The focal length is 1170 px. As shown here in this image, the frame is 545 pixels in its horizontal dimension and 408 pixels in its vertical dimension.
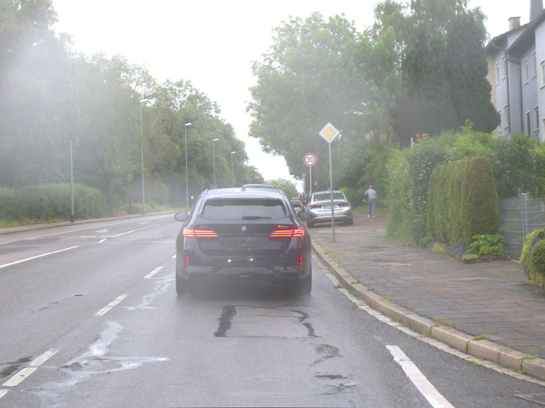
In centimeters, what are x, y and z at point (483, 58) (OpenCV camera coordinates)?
(991, -680, 5507)

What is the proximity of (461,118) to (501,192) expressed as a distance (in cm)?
3367

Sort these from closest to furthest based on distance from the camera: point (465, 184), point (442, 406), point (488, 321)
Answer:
point (442, 406) → point (488, 321) → point (465, 184)

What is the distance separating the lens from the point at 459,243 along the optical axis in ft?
77.6

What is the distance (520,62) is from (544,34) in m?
4.31

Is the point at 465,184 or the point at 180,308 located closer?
the point at 180,308

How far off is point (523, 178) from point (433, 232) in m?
2.92

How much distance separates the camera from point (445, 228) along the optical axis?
25.1 meters

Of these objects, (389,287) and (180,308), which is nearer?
(180,308)

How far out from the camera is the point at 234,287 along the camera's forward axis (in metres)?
15.0

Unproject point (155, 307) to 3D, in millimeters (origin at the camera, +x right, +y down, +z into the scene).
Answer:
(-1492, 1319, 14901)

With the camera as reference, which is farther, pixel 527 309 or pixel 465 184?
pixel 465 184

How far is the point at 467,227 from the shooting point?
2214 cm

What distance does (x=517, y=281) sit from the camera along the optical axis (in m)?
16.7

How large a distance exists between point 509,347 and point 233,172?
5.57m

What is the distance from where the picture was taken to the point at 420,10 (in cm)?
7983

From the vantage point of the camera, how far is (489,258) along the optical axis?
20.5m

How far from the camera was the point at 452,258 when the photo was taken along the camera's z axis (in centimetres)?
2220

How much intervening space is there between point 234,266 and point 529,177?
11.0 metres

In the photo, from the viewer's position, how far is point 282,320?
15024 millimetres

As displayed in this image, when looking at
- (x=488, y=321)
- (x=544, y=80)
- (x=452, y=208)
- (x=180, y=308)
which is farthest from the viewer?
(x=544, y=80)

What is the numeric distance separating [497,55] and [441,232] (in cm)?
4277

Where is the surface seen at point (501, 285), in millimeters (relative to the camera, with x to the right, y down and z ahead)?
(3150, 1109, 16084)
